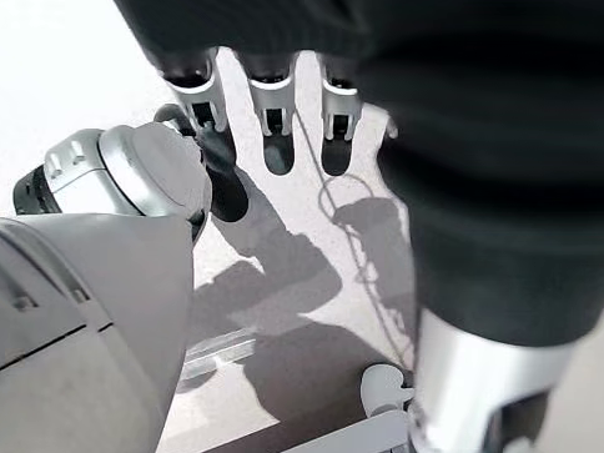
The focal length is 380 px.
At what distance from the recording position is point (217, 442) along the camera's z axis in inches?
29.72

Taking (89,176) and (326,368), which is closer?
(89,176)

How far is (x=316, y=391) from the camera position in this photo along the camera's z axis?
75.4 centimetres

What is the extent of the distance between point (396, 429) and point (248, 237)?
1.413 ft

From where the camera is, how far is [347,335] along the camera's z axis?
0.742 m

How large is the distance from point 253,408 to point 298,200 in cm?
43.6

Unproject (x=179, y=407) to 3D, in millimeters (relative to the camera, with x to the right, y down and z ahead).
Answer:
(-252, 367, 734)

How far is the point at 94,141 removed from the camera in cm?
26.7

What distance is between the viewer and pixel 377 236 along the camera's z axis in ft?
2.335

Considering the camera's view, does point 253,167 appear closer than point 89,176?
No

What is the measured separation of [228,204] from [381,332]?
391 mm

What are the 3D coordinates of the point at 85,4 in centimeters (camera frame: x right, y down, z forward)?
(-29.3, -29.4, 56.1)

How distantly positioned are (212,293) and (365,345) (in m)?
0.320

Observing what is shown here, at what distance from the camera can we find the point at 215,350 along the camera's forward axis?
0.717 m

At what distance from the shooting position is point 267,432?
0.760 meters

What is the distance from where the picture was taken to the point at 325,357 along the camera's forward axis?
2.441 ft

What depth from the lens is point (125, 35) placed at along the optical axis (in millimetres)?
577

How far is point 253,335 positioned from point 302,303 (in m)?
0.114

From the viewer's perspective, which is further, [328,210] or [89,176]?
[328,210]

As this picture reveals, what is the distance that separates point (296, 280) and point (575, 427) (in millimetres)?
485

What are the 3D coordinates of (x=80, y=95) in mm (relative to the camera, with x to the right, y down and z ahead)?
(-320, -185, 582)
